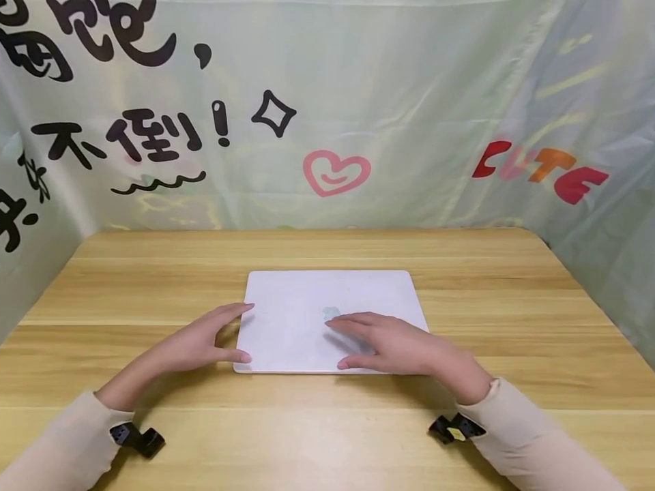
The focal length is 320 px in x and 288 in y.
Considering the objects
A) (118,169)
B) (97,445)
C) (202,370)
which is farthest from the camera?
(118,169)

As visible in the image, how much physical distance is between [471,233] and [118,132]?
719 millimetres

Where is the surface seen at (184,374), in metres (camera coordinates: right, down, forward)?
(-0.210, 0.210, 0.453)

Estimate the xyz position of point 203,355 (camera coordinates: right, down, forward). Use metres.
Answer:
(-0.163, 0.161, 0.408)

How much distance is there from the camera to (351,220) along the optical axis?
70.7cm

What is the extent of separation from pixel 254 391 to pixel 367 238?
40.7 cm

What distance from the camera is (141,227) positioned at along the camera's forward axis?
692mm

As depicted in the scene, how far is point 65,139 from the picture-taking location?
514 millimetres

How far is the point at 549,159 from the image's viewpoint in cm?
61.8

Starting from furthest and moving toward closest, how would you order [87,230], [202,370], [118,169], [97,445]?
[87,230] → [118,169] → [202,370] → [97,445]

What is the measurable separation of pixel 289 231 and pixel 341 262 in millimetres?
159

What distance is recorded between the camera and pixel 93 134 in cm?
50.1

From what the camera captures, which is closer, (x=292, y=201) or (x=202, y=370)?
(x=202, y=370)

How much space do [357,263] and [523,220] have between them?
39.3 centimetres

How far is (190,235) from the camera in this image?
70.0 cm

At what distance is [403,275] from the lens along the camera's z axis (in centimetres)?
61.3

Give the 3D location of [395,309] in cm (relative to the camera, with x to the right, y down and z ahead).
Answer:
(11.4, 12.0, 55.1)

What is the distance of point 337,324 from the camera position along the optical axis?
0.47 meters

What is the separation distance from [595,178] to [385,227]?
37.0cm

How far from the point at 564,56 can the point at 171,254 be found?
74.8cm

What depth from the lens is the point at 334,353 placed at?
1.600 ft
